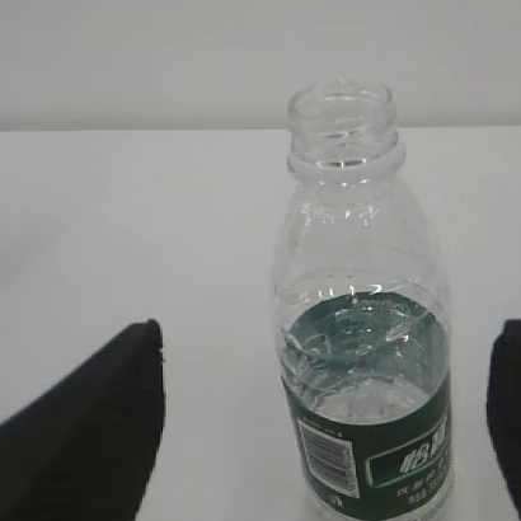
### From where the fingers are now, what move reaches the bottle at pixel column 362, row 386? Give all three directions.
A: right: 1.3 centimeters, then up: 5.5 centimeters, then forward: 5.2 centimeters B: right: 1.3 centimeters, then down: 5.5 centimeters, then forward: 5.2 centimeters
B: right: 1.3 centimeters, then down: 5.5 centimeters, then forward: 5.2 centimeters

